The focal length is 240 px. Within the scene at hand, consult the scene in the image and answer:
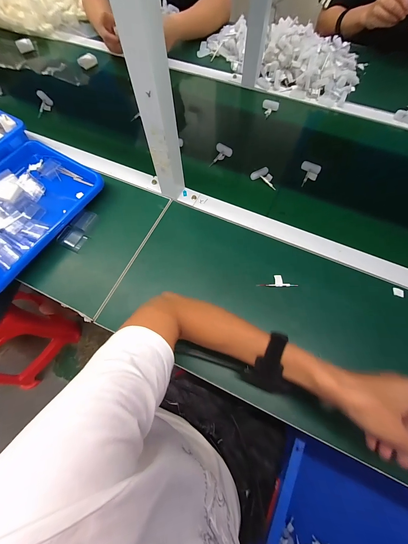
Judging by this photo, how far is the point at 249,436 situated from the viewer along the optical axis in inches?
18.61

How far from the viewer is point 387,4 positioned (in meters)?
0.572

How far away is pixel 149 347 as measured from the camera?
235 mm

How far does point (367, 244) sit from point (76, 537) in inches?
34.09

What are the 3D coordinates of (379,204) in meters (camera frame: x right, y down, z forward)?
(0.488, -0.189, 0.656)

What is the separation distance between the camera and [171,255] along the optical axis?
0.489 m

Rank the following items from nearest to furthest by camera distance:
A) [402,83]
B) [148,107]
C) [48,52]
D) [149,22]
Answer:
[149,22]
[148,107]
[402,83]
[48,52]

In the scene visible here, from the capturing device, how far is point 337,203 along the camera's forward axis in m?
0.750

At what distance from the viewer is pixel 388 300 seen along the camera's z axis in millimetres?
483

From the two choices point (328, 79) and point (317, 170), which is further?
point (328, 79)

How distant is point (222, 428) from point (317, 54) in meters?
0.899

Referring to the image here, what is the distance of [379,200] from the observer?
2.144ft

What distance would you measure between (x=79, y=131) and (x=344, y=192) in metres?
1.057

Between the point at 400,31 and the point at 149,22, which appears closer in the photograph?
the point at 149,22

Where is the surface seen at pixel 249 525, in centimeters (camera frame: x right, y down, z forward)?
(8.1, 45.1, 41.9)

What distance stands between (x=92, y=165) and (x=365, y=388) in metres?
0.635

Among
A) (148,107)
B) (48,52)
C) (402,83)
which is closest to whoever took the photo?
(148,107)

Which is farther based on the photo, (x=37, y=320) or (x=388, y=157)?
(x=37, y=320)

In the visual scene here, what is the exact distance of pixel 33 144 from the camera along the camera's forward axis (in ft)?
1.755

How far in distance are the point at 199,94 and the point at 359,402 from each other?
5.650 ft

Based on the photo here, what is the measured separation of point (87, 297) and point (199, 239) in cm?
24.6

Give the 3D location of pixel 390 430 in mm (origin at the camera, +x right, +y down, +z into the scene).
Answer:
(195, 166, 247)

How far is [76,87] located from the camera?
0.902 meters
